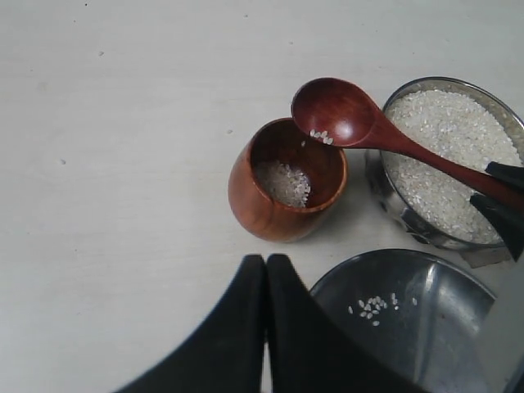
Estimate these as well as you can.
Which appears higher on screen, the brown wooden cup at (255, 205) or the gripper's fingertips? the brown wooden cup at (255, 205)
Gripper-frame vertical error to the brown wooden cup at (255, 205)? down: 3.1 centimetres
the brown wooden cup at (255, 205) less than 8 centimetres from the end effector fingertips no
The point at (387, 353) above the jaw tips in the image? no
